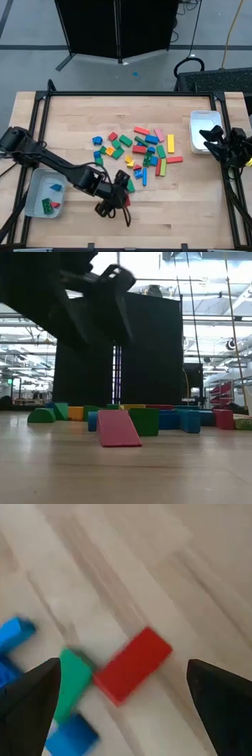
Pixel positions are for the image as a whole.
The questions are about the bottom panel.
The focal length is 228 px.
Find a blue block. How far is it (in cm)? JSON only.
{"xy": [71, 736], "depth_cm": 17.0}
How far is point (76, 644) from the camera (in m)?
0.198
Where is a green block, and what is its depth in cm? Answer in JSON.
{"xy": [71, 683], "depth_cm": 17.6}
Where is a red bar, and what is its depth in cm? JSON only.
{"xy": [132, 664], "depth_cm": 17.0}
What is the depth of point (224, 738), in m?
0.082
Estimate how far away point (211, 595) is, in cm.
17.3
